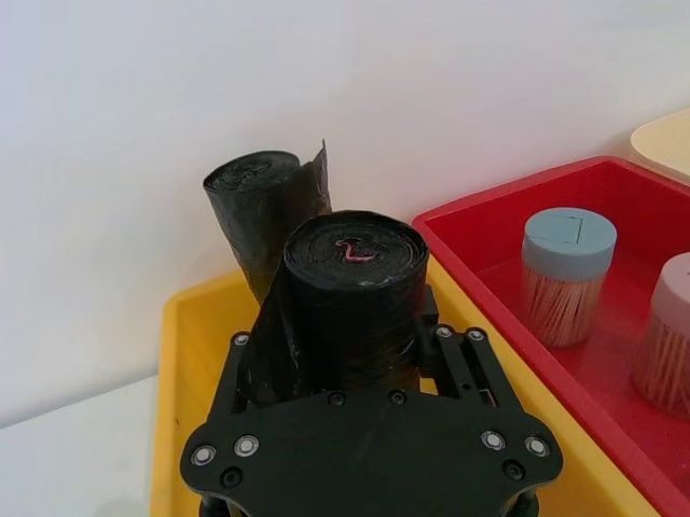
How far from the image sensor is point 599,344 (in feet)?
0.94

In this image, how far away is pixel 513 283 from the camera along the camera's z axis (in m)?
0.34

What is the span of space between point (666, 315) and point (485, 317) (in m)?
0.09

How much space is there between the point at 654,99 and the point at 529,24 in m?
0.17

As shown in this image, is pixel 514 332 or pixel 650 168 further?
pixel 650 168

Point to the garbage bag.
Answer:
(355, 290)

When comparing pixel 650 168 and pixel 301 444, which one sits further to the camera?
pixel 650 168

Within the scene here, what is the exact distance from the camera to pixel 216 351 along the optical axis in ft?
0.99

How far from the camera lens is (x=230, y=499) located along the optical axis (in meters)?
0.09

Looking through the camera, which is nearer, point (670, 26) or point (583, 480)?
point (583, 480)

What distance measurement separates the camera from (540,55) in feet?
1.02

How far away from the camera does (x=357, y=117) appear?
28.2 centimetres

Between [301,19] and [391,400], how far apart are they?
0.712 feet

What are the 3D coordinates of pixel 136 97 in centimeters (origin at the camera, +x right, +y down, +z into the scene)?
(-11.0, -8.6, 22.3)

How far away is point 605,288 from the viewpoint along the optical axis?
1.076 ft

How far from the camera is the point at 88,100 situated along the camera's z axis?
21.5cm

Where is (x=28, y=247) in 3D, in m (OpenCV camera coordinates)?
(-0.181, -0.007, 0.240)

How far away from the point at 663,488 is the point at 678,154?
1.099 ft

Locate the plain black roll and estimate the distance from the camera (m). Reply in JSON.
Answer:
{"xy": [259, 206], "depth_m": 0.198}
